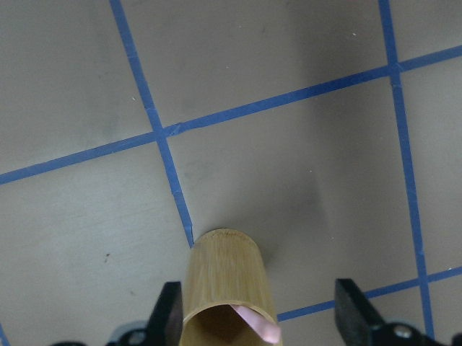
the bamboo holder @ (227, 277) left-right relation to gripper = left
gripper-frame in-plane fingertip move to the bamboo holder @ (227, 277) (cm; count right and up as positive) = [-1.6, -3.4]
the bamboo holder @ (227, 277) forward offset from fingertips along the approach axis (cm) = 10.2
